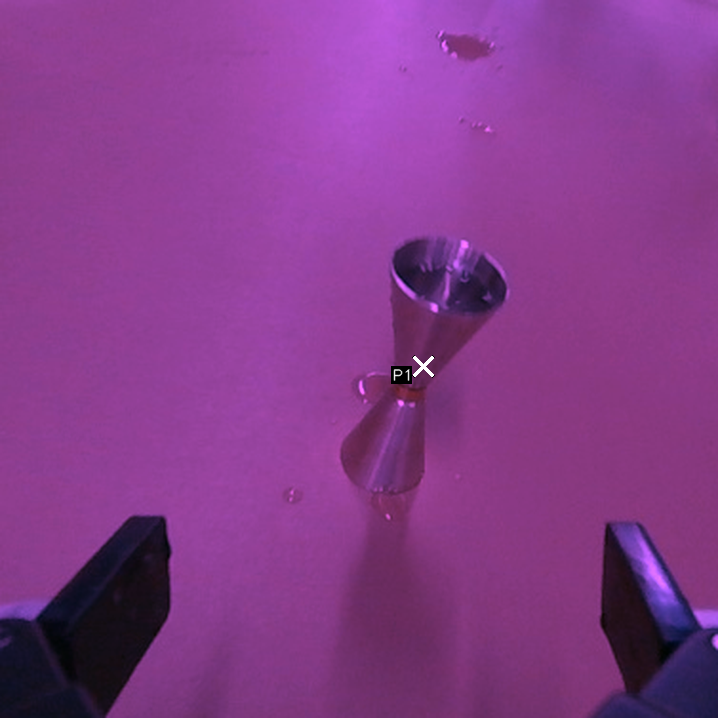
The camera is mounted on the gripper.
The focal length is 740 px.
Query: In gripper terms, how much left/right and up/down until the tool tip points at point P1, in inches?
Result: 0.3 right, then 0.5 up
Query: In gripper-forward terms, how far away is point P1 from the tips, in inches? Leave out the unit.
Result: 5.6
